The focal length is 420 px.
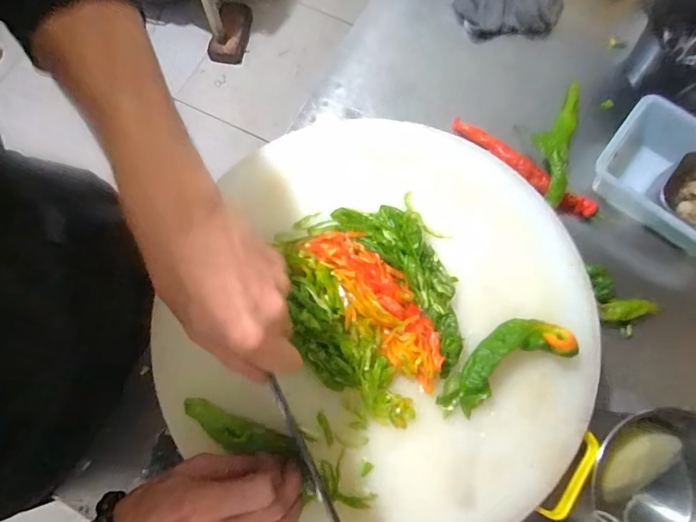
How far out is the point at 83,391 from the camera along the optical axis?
40.0cm

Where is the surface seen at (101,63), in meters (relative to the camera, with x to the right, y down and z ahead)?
(-0.134, -0.107, 0.225)

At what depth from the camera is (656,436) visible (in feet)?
1.378

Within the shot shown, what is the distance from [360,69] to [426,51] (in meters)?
0.105

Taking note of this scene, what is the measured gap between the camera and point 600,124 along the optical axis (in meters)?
0.649

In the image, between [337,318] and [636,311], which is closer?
[337,318]

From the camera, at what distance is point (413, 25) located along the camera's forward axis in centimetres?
64.1

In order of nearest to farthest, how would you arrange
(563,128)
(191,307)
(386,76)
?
1. (191,307)
2. (563,128)
3. (386,76)

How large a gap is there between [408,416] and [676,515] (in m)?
0.281

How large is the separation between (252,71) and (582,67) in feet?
4.140

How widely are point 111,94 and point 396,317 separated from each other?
271 mm

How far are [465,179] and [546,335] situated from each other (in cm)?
18.1

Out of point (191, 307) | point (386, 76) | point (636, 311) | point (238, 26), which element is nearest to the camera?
point (191, 307)

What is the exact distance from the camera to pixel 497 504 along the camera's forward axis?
355mm

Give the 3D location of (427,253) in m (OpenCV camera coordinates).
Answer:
(0.077, -0.007, 0.403)

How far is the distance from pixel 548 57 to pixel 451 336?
20.06 inches

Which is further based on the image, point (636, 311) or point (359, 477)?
point (636, 311)

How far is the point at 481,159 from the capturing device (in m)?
0.444

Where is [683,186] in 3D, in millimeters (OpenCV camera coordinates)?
(452, -100, 560)

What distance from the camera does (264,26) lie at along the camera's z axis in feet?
5.171

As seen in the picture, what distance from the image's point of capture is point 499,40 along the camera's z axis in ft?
2.092

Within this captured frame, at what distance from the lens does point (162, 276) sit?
0.247m
